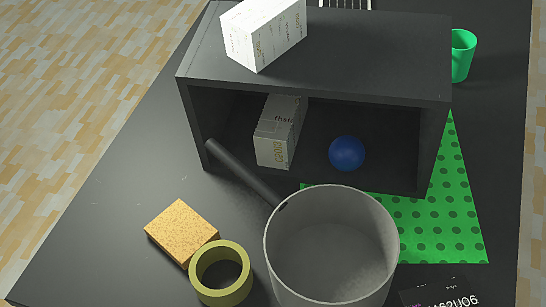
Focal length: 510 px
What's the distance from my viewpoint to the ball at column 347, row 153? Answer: 35.3 inches
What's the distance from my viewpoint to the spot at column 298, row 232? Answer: 34.9 inches
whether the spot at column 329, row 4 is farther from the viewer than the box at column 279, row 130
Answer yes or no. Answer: yes
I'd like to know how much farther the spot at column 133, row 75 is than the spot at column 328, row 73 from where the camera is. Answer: 59.1 inches
